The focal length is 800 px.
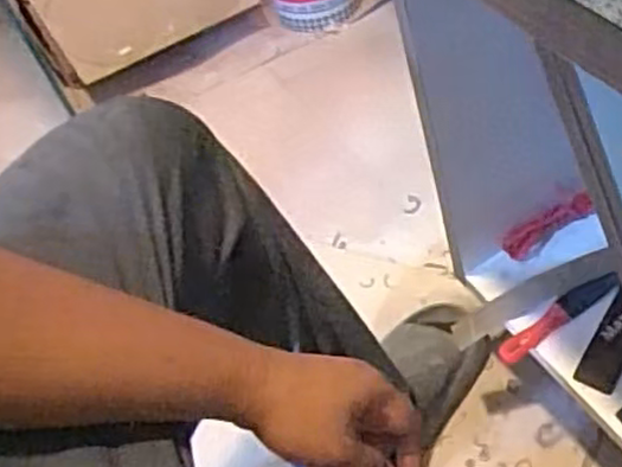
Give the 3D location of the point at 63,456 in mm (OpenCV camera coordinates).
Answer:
(-122, 115, 497)

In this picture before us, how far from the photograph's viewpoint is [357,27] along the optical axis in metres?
1.50

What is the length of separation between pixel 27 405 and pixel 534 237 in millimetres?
536

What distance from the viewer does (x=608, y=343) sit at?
768 mm

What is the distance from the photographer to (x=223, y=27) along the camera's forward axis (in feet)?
5.36

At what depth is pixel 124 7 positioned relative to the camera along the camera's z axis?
149.8 centimetres

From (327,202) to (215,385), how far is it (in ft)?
2.45

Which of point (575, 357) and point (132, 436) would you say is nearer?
point (132, 436)

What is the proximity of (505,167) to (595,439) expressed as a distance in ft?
1.07

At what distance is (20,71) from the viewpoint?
1.68 m

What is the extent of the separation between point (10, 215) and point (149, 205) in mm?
82

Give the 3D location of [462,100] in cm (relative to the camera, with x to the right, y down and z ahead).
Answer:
(14.3, -12.6, 74.8)

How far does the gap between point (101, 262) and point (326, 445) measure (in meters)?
0.19

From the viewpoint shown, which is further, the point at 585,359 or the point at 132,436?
the point at 585,359

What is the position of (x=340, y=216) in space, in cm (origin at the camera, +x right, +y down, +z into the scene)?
(5.0, -2.7, 122.4)

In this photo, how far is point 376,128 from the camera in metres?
1.30

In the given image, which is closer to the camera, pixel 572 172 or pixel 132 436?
pixel 132 436

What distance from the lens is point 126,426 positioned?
0.52 metres

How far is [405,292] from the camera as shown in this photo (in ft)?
3.56

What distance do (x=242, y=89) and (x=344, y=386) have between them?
1024 millimetres

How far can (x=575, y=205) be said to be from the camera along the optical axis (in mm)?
861
